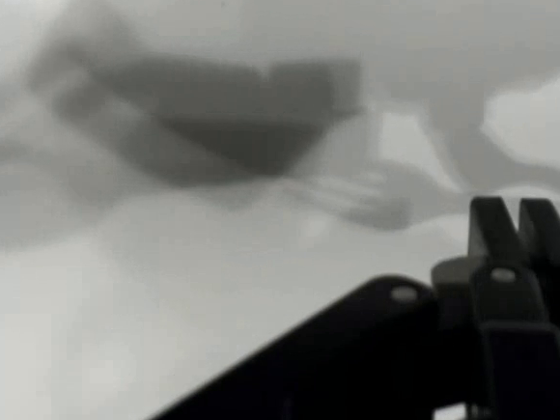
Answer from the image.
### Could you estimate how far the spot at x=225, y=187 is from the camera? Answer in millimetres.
222 millimetres

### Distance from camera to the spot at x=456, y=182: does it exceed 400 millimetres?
no

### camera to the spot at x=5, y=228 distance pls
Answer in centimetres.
22 centimetres

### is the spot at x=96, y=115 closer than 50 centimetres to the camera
yes

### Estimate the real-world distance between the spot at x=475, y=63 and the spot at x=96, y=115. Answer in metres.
0.11 metres

